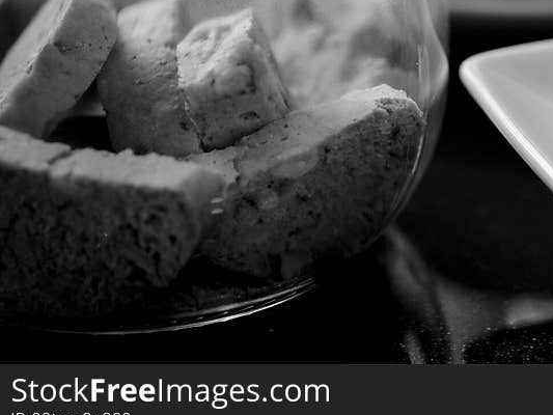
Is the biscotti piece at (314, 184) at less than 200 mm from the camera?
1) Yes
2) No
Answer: 2
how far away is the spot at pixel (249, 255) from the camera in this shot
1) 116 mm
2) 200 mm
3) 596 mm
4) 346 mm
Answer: 4
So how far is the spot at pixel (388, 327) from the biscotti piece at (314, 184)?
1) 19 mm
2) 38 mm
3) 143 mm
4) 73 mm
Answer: 2
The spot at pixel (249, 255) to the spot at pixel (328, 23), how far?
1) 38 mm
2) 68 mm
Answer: 2
